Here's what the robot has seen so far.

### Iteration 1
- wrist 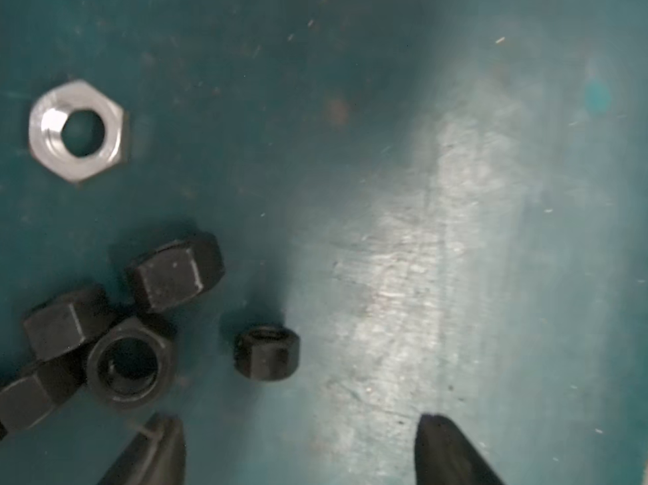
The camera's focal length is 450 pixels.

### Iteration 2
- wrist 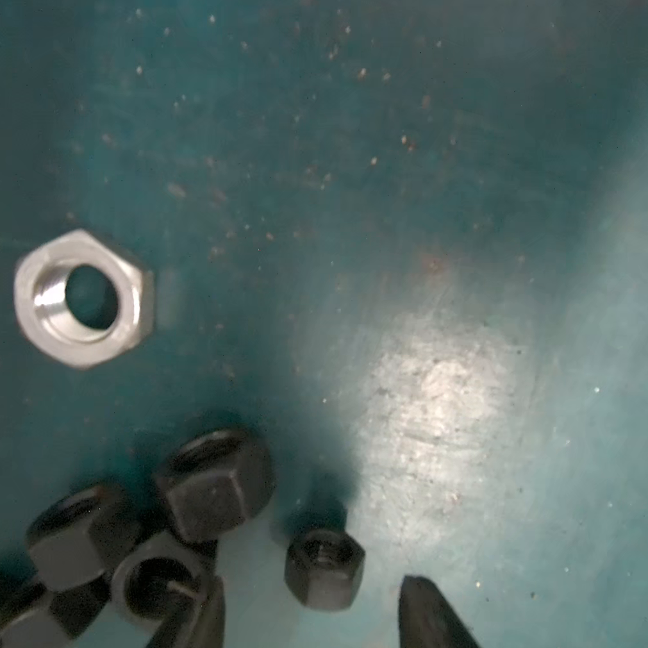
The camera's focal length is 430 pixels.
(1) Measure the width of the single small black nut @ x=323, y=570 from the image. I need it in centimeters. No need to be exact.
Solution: 2 centimeters
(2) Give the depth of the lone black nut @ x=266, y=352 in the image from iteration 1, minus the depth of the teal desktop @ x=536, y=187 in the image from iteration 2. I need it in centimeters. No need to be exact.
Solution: 3 centimeters
